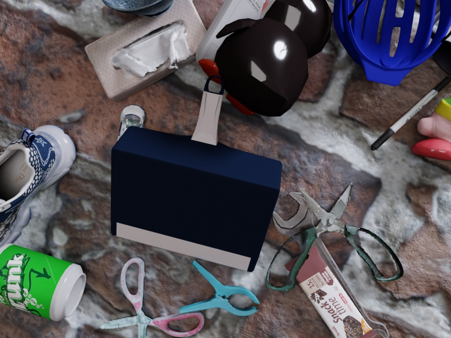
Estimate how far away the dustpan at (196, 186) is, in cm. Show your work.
Edges: (214, 76), (214, 262)
True size ≈ 27.3 cm
Size in pixels = 262 - 76 = 186 px
Focal length ≈ 430 px
Depth = focal length × true size / size in pixels = 430 × 27.3 / 186 = 63.1 cm
